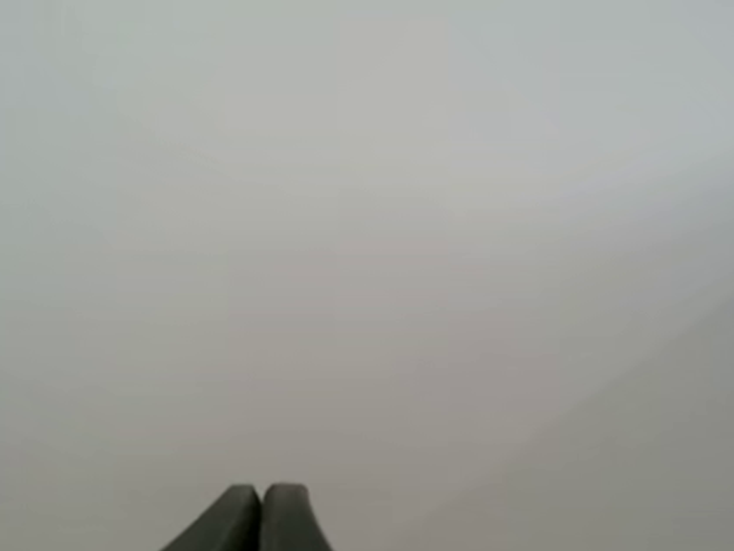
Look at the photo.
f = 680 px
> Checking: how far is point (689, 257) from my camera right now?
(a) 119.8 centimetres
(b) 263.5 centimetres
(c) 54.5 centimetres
c
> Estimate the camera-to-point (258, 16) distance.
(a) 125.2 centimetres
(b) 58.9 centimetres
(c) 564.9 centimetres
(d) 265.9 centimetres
b
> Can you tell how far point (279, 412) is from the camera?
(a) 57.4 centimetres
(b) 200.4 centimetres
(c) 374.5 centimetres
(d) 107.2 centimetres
a
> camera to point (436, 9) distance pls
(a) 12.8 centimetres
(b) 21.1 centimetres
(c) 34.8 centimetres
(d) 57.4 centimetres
d
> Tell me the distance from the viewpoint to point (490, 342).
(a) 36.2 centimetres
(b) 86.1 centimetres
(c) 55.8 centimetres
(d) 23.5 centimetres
c
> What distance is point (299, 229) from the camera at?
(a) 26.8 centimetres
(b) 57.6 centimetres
b
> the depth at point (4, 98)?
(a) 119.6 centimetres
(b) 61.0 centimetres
b
